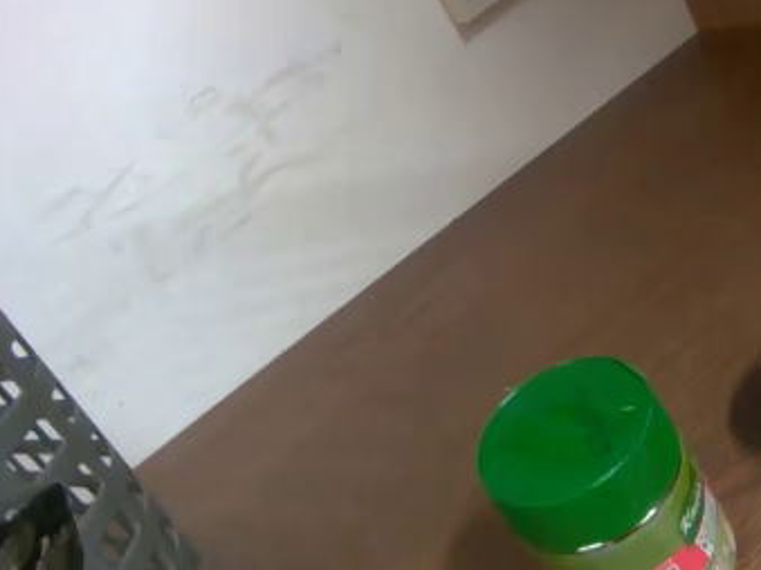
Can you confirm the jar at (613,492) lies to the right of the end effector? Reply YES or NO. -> YES
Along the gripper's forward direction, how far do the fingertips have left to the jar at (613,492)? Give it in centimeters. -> 10
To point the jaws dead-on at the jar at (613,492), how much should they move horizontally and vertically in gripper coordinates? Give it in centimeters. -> right: 5, then down: 9
